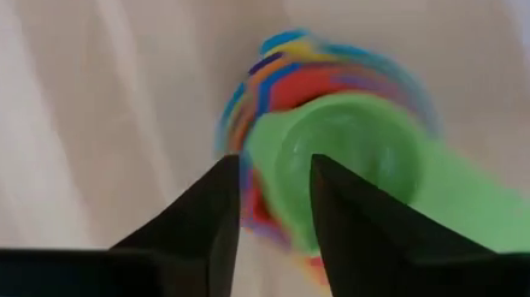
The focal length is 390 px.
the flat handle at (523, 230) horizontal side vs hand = right
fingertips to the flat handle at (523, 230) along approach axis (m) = 0.062
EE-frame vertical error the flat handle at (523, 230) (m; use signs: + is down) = 0.070
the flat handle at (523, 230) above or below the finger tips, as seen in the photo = below
